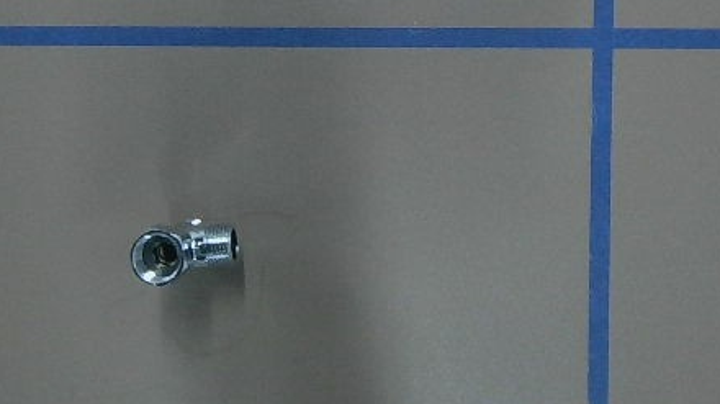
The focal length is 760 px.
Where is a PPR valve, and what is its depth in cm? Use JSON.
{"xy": [167, 252], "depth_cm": 34.7}
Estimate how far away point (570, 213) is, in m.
0.378
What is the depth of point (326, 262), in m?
0.385
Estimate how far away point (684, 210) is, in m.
0.375
